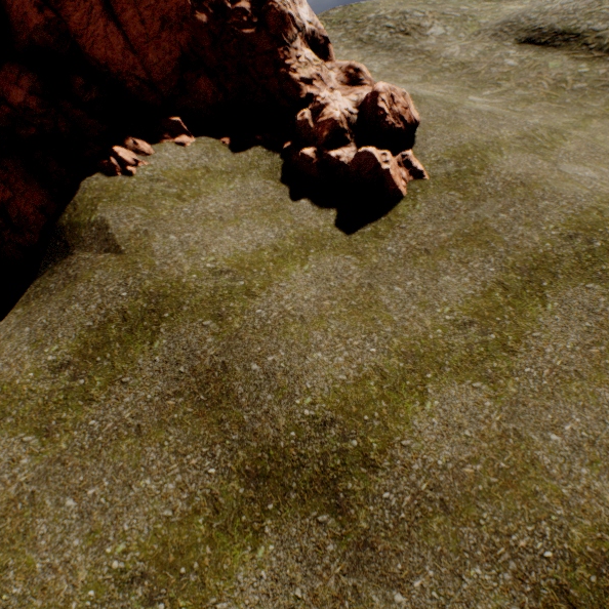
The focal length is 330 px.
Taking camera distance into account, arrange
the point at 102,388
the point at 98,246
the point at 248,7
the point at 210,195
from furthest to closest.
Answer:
the point at 248,7 > the point at 210,195 > the point at 98,246 > the point at 102,388

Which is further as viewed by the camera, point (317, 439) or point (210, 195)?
point (210, 195)

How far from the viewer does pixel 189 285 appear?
5.90m

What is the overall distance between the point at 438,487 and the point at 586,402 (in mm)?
2666

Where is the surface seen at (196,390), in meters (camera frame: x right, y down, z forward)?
(-1.69, 1.33, 5.14)

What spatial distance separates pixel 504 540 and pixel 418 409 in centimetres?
177

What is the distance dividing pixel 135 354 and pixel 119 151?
4.99 metres

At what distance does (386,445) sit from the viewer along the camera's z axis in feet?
15.4

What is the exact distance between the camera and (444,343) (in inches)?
219

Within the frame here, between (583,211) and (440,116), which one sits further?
(440,116)

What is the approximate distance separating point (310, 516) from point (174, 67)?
34.0 feet

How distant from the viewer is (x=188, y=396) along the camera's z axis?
16.8 feet

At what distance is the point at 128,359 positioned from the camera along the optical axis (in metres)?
5.37

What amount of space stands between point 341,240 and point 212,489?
4990 millimetres

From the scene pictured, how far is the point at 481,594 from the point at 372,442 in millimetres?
2005

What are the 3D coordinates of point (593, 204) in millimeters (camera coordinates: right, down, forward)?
(6154, -2142, 7001)

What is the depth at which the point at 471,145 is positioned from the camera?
835cm

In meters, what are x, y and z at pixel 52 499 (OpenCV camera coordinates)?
(-3.42, 2.65, 4.49)

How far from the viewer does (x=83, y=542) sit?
4.29 metres

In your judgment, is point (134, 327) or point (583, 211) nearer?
point (134, 327)

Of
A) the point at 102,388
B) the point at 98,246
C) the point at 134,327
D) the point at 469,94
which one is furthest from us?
the point at 469,94

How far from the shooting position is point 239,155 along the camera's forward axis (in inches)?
339

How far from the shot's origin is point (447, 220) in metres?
6.99
